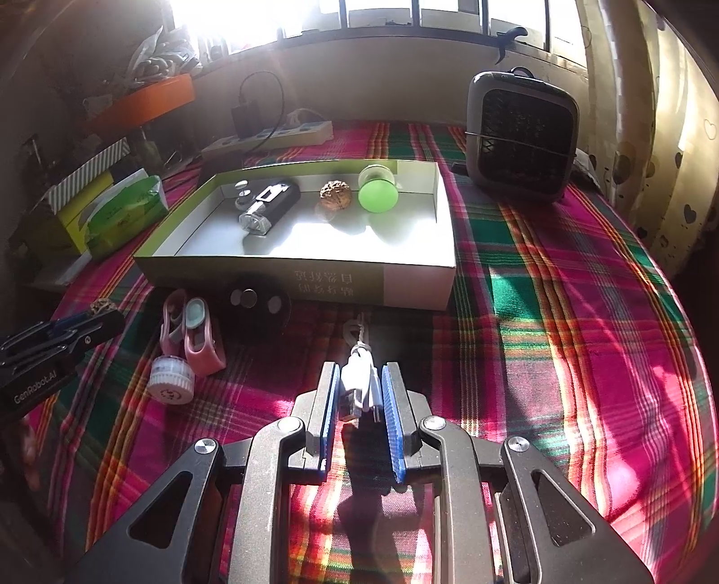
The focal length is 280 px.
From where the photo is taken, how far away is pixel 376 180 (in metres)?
0.20

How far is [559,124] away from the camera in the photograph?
0.16m

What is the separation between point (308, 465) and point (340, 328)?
0.10m

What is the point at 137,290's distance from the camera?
7.76 inches

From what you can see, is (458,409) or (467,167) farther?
(467,167)

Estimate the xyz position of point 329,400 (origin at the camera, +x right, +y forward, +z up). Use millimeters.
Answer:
(-10, 91, -34)

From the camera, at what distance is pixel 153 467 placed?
101 mm

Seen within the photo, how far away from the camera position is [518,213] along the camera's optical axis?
22.2cm

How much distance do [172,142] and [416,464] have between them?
68.8 cm

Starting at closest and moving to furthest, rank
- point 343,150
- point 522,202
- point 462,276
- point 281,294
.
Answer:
point 281,294 → point 462,276 → point 522,202 → point 343,150

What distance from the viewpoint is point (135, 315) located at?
177 millimetres

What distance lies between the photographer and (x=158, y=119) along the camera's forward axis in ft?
1.18

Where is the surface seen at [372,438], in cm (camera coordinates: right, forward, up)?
(0.7, 11.4, -6.2)

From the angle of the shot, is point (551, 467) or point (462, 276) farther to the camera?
point (462, 276)

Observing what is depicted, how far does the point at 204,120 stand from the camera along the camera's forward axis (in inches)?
18.78

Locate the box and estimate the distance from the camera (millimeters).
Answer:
(404,287), 146 millimeters

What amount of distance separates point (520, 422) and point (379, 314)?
0.10m

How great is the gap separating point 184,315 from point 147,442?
0.08 m
